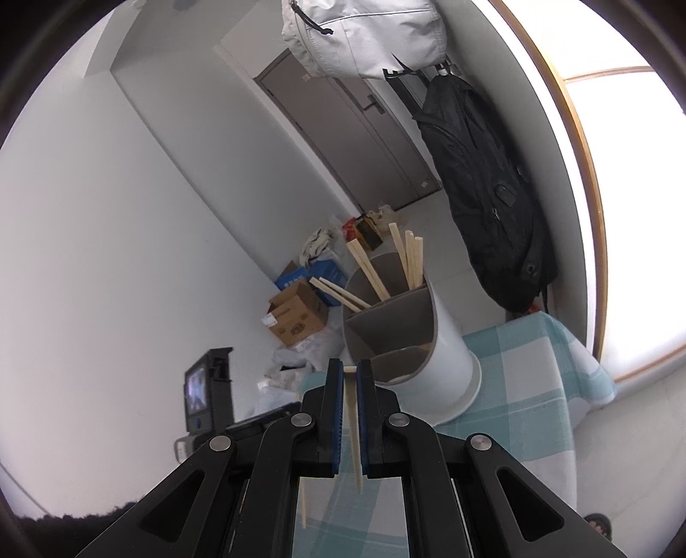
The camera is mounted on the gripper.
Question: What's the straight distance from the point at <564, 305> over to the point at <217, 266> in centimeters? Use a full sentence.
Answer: The distance of the point at <564, 305> from the point at <217, 266> is about 138.1cm.

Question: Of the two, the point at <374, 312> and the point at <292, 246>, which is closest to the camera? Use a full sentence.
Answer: Of the point at <374, 312> and the point at <292, 246>, the shallower in depth is the point at <374, 312>.

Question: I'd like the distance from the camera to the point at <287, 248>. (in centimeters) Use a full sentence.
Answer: The distance from the camera to the point at <287, 248> is 171.4cm.

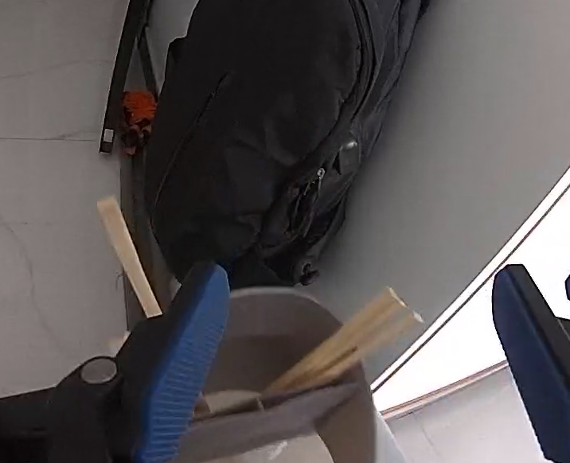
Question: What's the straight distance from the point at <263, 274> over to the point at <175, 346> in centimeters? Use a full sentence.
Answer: The distance of the point at <263, 274> from the point at <175, 346> is about 40.5cm.

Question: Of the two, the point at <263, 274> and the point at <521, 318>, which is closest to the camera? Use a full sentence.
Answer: Of the point at <263, 274> and the point at <521, 318>, the shallower in depth is the point at <521, 318>.

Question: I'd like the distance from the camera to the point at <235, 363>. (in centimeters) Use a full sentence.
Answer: The distance from the camera to the point at <235, 363> is 22.9cm.

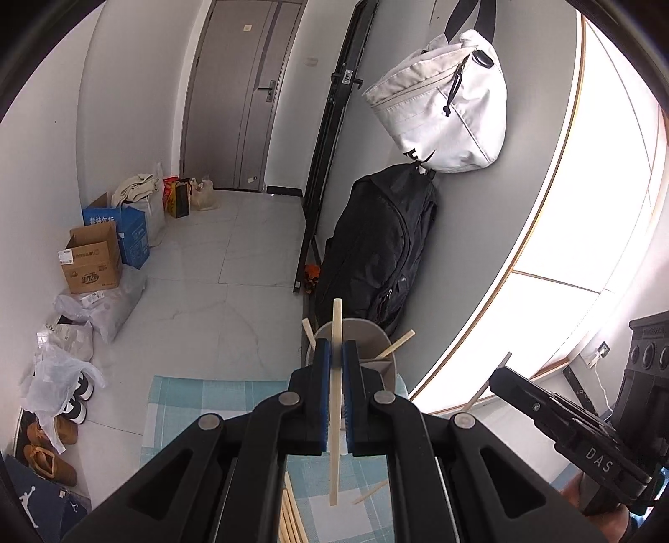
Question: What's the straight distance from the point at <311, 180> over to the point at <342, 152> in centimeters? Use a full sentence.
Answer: The distance of the point at <311, 180> from the point at <342, 152> is about 93.1cm.

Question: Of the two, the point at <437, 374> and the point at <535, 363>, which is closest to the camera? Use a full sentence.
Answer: Of the point at <437, 374> and the point at <535, 363>, the shallower in depth is the point at <437, 374>.

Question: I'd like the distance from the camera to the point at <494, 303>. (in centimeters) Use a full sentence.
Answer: The distance from the camera to the point at <494, 303> is 38.3cm.

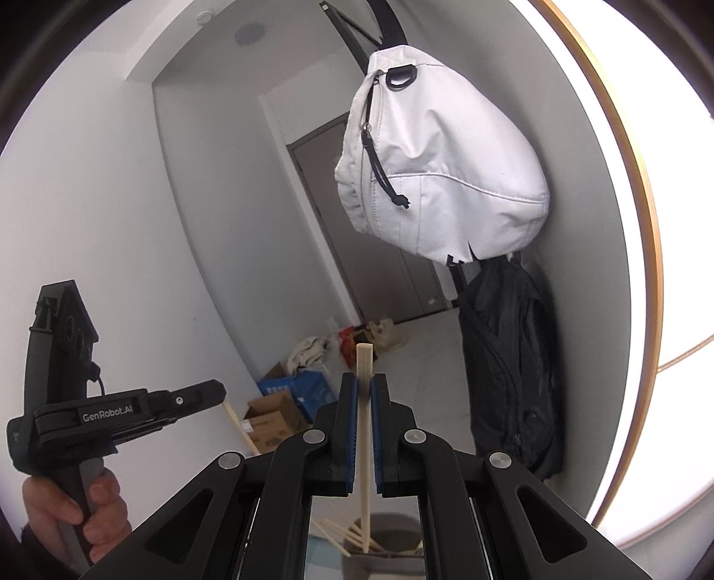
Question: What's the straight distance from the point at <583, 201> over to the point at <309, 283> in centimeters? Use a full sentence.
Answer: The distance of the point at <583, 201> from the point at <309, 283> is about 212.6cm.

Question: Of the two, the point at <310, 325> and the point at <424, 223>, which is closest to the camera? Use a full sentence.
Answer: Of the point at <310, 325> and the point at <424, 223>, the shallower in depth is the point at <424, 223>.

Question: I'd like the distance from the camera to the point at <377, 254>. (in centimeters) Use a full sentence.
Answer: The distance from the camera to the point at <377, 254> is 240.4cm.

